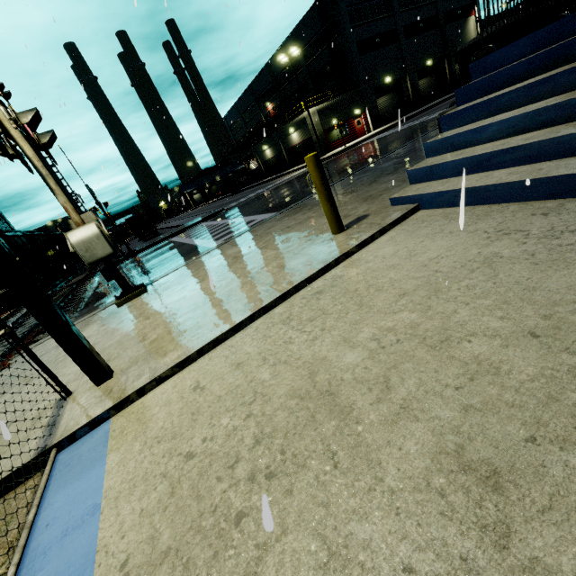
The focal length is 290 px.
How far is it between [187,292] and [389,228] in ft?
11.3

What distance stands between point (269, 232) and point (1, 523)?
5.77m

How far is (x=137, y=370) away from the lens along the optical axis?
3.11 meters

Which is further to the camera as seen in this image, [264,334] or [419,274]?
[264,334]

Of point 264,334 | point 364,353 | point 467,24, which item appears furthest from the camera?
point 467,24

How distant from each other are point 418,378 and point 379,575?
93cm

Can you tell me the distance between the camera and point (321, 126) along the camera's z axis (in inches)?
1265

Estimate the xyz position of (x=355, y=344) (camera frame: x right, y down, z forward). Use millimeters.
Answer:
(512, 423, 2168)

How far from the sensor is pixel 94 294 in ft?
39.2

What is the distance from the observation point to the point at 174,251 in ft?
44.7

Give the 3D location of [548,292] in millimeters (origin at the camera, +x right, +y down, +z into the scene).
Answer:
(1661, 32, 1836)

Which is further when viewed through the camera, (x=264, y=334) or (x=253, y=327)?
(x=253, y=327)

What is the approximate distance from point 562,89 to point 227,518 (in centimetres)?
542

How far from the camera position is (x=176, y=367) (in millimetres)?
2885

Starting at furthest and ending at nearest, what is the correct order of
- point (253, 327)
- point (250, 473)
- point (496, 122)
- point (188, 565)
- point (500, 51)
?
1. point (500, 51)
2. point (496, 122)
3. point (253, 327)
4. point (250, 473)
5. point (188, 565)

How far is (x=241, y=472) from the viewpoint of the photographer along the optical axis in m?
1.61

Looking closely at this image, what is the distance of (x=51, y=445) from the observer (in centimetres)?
249

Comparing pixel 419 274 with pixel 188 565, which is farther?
pixel 419 274

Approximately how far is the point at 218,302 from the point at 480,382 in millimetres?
3137

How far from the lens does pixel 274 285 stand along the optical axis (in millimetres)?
3637

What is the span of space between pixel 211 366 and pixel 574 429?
2.46m

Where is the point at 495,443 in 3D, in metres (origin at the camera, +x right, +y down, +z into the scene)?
(0.89, 0.66, 1.23)

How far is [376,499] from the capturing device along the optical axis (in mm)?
1230
